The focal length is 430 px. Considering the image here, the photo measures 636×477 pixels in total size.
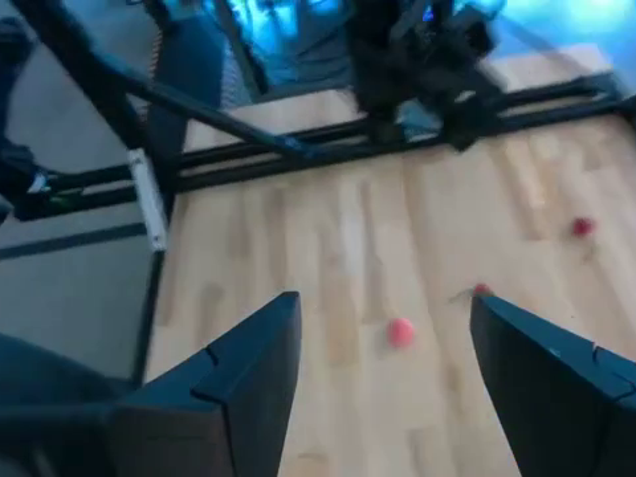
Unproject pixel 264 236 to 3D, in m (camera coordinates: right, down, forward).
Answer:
(-0.077, -0.003, 0.648)

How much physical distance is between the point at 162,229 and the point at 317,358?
315mm

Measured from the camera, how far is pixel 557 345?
0.238 ft

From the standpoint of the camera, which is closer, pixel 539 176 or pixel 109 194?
pixel 539 176

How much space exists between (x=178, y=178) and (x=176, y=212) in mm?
64

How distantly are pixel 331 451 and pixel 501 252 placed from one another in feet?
1.046

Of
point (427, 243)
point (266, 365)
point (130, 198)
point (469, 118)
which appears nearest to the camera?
point (266, 365)

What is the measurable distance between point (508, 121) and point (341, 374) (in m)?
0.458

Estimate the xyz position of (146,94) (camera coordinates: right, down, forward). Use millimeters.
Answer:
(-229, -193, 602)

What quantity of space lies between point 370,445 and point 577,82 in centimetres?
62.0

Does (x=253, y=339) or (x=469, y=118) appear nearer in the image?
(x=253, y=339)

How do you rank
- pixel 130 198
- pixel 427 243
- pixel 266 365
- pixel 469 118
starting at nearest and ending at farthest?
pixel 266 365
pixel 469 118
pixel 427 243
pixel 130 198

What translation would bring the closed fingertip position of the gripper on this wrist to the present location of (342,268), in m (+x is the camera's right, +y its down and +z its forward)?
(0.014, 0.022, 0.481)

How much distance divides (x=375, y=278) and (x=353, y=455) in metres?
0.213

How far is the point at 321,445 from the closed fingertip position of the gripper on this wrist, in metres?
0.419

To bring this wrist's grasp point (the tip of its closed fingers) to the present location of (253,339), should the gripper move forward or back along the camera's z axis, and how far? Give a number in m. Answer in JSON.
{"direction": "back", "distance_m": 0.029}

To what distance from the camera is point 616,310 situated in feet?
1.549

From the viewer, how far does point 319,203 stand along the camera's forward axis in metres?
0.660

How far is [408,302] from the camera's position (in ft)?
1.765

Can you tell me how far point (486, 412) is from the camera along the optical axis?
1.471 ft

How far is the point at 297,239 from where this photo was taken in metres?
0.631

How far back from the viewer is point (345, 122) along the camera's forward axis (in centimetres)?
71.9

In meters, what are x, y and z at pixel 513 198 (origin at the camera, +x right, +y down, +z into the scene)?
(0.276, -0.057, 0.587)

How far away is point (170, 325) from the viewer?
0.601m

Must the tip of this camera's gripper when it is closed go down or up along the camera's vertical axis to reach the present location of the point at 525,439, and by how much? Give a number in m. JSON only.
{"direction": "down", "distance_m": 0.020}

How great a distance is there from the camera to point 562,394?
67mm
